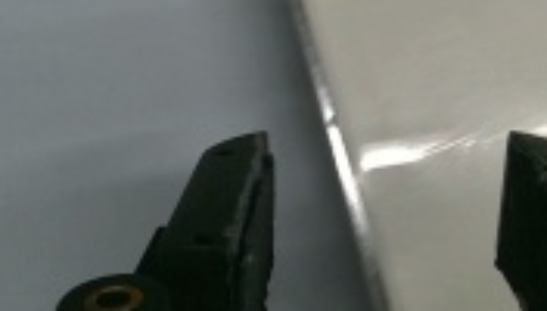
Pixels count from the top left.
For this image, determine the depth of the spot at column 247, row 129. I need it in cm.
Close to 15.1cm.
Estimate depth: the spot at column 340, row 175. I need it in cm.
About 13.8cm from the camera.
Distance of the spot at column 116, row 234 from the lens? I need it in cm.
Looks like 14.1cm.
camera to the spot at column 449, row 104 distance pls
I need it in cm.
Roughly 15.7cm from the viewpoint.
